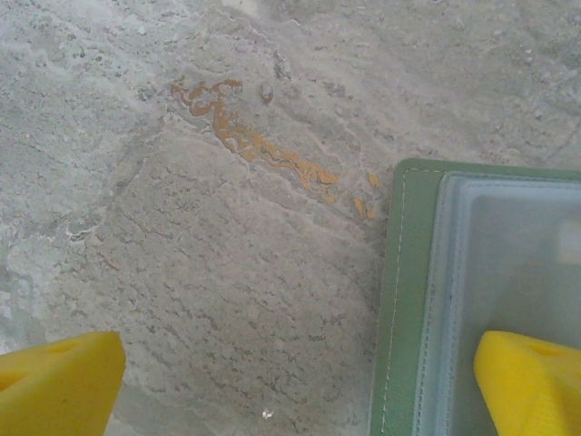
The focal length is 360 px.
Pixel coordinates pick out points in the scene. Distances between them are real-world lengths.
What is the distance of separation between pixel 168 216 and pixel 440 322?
96mm

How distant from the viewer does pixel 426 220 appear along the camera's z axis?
0.103 meters

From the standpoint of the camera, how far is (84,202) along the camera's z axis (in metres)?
0.135

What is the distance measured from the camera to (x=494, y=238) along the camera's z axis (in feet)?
0.322

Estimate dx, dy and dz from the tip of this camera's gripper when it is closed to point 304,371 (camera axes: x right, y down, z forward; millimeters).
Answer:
(2, 13, 18)

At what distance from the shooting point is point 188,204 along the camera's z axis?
12.6 centimetres

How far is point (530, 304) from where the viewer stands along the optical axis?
9.5cm

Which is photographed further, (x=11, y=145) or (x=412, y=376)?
(x=11, y=145)

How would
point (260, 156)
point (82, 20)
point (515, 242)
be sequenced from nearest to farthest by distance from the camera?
point (515, 242) → point (260, 156) → point (82, 20)

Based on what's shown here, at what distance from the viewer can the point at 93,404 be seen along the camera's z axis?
0.082 m

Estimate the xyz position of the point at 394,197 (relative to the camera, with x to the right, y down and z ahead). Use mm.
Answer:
(31, -6, 109)

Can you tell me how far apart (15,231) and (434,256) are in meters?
0.157

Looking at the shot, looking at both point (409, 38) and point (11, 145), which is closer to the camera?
point (409, 38)

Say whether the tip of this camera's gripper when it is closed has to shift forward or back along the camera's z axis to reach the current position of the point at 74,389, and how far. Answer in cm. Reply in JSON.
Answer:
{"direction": "back", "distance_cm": 1.8}

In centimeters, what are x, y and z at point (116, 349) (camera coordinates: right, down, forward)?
(-4.6, 3.4, 9.1)

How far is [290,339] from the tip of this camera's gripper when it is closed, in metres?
0.021

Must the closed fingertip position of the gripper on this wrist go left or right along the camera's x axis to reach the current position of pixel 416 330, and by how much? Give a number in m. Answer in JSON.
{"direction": "right", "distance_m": 0.034}

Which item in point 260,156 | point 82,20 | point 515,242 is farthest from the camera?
point 82,20

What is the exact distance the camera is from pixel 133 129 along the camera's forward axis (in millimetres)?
134

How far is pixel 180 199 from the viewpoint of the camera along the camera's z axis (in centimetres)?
12.6

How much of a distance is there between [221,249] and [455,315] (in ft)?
0.248

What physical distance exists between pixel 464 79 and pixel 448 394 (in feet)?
0.308

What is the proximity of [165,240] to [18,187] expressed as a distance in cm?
7.1

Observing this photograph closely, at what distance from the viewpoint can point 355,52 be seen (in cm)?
11.8

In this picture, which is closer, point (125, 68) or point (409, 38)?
point (409, 38)

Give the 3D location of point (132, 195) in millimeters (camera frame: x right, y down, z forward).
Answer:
(-60, -8, 131)

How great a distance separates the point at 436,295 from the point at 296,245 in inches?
1.75
